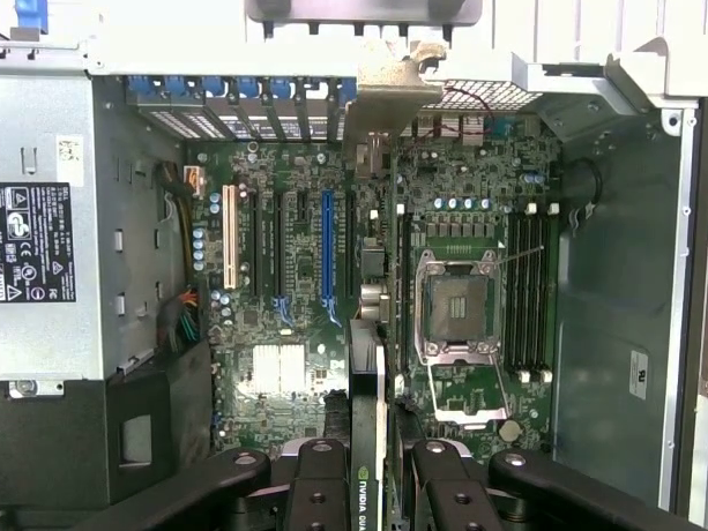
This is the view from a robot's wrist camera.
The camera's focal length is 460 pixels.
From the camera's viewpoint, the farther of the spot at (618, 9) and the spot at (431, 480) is the spot at (618, 9).
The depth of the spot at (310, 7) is 395 millimetres.
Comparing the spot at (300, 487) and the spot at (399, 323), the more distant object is the spot at (399, 323).
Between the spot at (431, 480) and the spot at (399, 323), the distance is 313 millimetres.
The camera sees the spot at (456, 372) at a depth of 407 millimetres.
